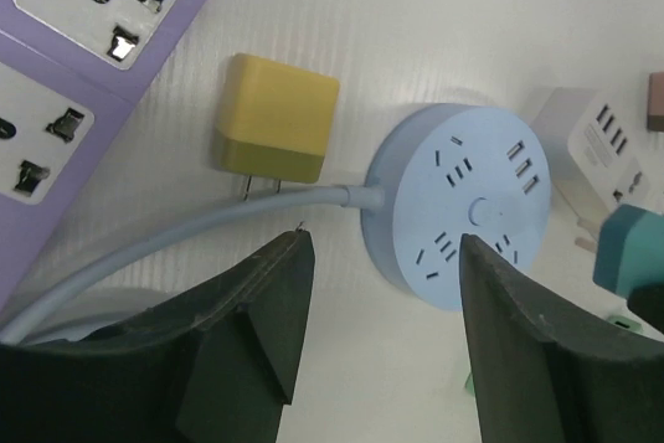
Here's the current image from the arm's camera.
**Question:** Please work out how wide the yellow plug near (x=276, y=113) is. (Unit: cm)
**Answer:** 4

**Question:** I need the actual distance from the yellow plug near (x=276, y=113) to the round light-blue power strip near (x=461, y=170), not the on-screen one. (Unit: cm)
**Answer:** 10

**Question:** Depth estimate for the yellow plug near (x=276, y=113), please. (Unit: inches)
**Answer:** 7

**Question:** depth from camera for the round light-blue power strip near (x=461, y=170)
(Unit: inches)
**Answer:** 9

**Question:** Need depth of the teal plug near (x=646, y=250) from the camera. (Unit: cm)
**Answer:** 21

